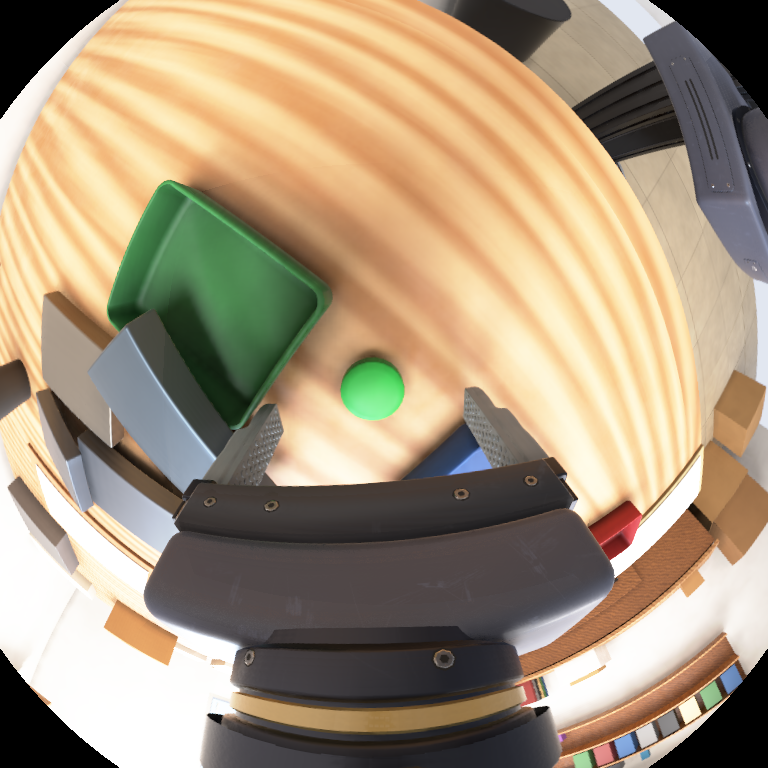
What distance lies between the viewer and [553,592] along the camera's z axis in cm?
3.6

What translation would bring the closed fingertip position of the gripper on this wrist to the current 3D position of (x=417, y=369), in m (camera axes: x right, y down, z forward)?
(0.029, -0.025, 0.015)

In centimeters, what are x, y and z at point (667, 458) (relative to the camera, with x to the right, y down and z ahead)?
(39.7, 10.4, 23.9)

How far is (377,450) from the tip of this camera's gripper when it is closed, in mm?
49

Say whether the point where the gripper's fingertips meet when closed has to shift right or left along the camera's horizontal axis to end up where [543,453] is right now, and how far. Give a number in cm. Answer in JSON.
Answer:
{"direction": "right", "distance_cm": 7.0}

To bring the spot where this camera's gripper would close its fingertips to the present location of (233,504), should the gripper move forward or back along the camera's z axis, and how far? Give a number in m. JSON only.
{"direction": "back", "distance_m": 0.097}

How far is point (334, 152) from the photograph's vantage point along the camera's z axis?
0.408ft

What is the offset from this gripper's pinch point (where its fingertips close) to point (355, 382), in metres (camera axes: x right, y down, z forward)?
(-0.009, -0.017, 0.003)

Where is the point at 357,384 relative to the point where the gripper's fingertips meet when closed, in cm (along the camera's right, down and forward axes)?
(-0.8, -1.5, 0.4)

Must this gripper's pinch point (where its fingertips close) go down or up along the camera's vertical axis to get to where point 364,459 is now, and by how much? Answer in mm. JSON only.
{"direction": "down", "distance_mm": 40}

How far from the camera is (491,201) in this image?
13.8 centimetres

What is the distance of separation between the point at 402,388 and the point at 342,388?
0.120ft

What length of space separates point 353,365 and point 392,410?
0.122 feet

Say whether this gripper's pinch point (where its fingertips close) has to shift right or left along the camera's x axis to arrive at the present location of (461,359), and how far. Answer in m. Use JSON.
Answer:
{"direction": "right", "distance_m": 0.058}

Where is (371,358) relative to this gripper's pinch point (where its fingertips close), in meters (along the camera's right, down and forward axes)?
(0.000, -0.031, 0.008)

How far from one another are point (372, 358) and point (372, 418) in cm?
3.8

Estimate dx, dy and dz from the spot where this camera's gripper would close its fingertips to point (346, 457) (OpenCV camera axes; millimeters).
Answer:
(-20, 38, 38)

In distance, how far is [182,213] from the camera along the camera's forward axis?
0.13 meters

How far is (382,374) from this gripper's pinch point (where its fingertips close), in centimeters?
2.2

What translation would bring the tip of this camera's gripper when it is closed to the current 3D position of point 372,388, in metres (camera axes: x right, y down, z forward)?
(0.001, -0.013, 0.005)
